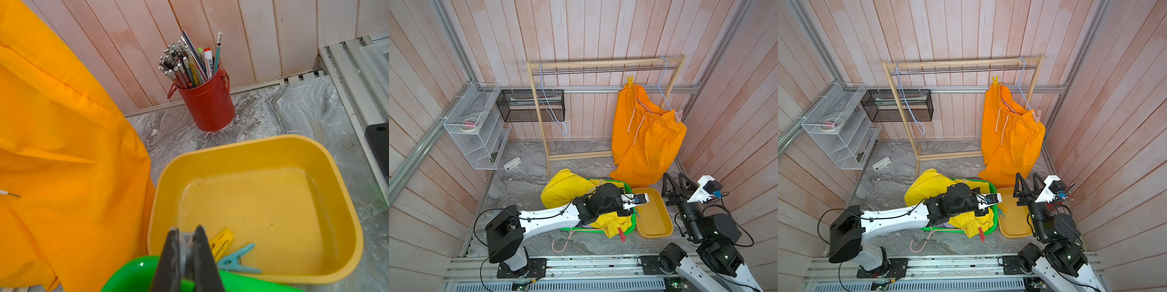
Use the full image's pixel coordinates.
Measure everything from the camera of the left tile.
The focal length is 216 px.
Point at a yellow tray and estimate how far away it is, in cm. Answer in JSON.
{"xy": [250, 144], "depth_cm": 32.6}
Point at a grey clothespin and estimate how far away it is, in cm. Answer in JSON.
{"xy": [186, 244], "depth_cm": 8.6}
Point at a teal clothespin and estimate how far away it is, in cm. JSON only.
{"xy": [236, 261], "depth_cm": 28.0}
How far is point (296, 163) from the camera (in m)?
0.325
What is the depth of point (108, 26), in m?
0.522
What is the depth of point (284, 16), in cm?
45.0
